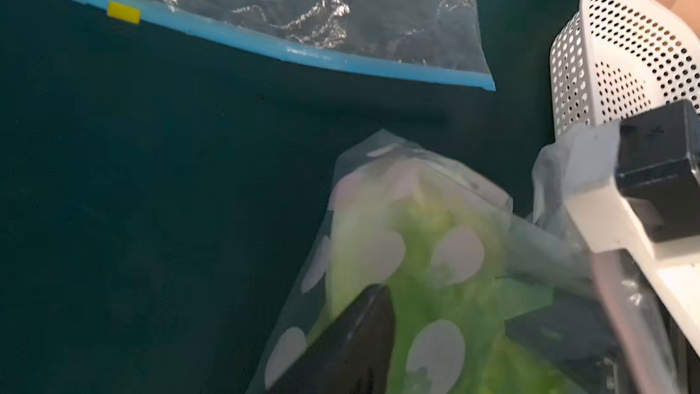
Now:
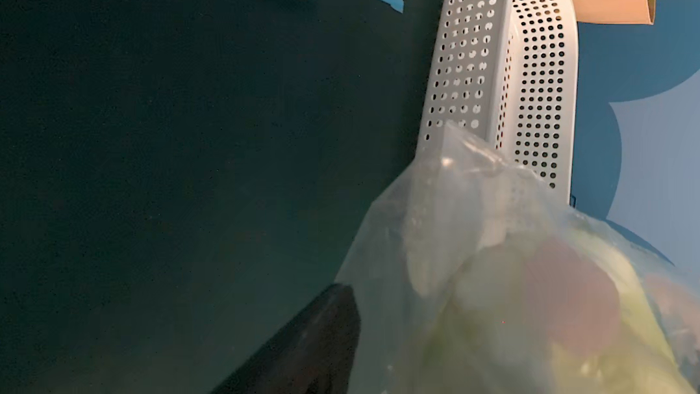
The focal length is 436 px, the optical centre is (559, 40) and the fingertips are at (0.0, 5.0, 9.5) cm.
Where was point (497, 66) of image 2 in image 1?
[593, 101]
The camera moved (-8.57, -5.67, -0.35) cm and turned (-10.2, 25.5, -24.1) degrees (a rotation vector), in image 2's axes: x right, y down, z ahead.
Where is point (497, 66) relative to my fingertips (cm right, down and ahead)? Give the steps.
Same point in image 1: (593, 101)
Lens distortion: small
Without the rotation = (593, 101) rotated by (10.2, -25.5, 24.1) degrees = (384, -8)
Disparity in x = 384 − 497 = -113 px
Pixels from centre = 384 − 559 = -175 px
Depth = (focal length × move right − pixels from centre × move ahead) ÷ disparity = (436 × (-8.57) − (-175) × (-0.35)) ÷ (-113) = (-3736.52 − 61.25) ÷ (-113) = -3797.77 ÷ (-113) = 33.6 cm
Right of the camera ≈ -4.7 cm
Down from the camera ≈ 1.8 cm
Offset = (right, down, depth) − fingertips = (-4.7, 1.8, 33.6) − (0.0, 5.0, 9.5) = (-4.7, -3.2, 24.1) cm
Between the fingers? no
